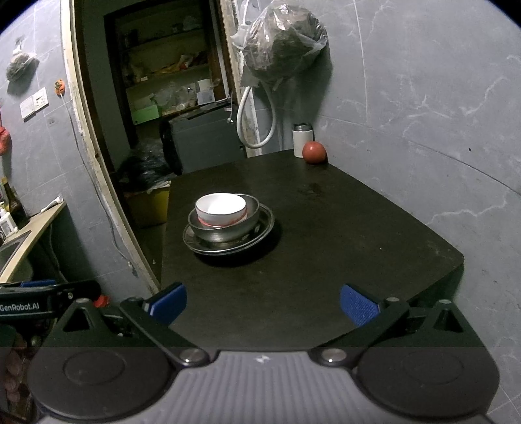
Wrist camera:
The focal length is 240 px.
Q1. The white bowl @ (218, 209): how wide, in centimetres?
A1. 8.4 cm.

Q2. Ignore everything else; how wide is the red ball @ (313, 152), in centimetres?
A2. 7.3 cm.

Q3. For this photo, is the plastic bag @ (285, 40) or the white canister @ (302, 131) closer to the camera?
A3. The plastic bag.

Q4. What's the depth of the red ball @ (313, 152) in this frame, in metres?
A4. 0.693 m.

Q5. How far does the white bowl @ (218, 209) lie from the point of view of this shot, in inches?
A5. 15.6 in.

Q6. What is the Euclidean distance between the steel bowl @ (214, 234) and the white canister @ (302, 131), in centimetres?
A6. 51.3 cm.

